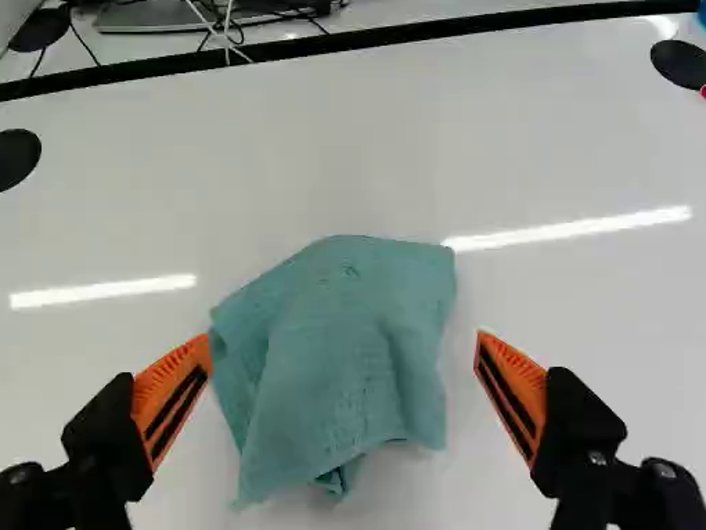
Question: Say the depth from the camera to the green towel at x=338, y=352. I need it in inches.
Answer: roughly 9.2 inches

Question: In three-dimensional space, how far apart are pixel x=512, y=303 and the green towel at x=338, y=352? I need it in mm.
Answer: roughly 169 millimetres

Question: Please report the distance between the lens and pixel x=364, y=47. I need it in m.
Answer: roughly 0.435 metres

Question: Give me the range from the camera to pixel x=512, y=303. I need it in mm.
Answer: roughly 301 millimetres

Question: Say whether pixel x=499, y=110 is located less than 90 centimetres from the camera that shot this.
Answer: yes

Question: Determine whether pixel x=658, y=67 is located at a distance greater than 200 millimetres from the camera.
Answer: yes

